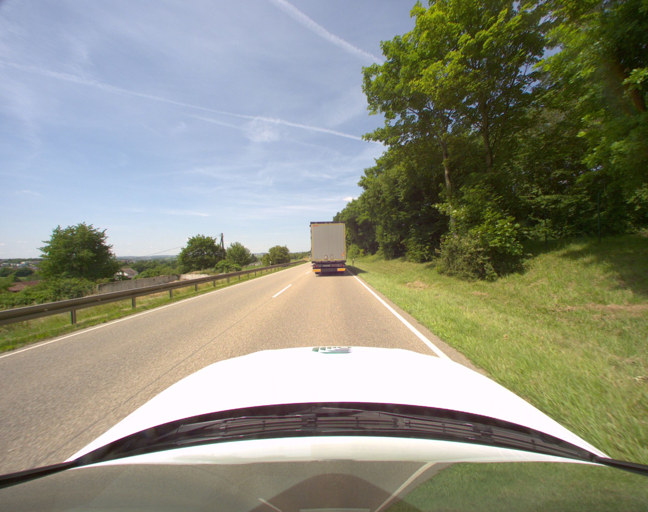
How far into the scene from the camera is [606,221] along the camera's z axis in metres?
14.8

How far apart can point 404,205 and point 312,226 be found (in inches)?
443

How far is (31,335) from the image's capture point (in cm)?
595

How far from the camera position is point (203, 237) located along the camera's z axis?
4810cm

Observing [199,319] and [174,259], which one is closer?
[199,319]

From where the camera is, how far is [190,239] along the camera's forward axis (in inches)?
1876

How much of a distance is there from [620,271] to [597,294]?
1.73 meters

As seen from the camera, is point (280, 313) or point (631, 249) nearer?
point (280, 313)

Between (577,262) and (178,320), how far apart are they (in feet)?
45.3

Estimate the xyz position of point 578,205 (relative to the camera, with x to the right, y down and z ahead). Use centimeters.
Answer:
(1632, -317, 1583)

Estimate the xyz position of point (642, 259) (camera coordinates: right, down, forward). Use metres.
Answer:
(9.82, 0.16, 7.57)

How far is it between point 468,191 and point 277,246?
39.1 m

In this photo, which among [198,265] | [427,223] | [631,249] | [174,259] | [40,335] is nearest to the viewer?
[40,335]

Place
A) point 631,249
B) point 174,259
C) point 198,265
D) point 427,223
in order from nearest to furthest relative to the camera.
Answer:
1. point 631,249
2. point 427,223
3. point 198,265
4. point 174,259

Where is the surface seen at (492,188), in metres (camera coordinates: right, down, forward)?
(8.42, -3.35, 12.48)

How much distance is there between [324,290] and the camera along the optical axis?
34.5ft

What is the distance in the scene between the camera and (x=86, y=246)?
147ft

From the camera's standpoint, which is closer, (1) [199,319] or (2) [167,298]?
(1) [199,319]

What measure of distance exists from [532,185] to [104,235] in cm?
6611

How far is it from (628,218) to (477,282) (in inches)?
462

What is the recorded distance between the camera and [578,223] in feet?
52.6

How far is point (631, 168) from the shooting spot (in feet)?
21.8

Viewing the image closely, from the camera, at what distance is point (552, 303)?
21.6 ft
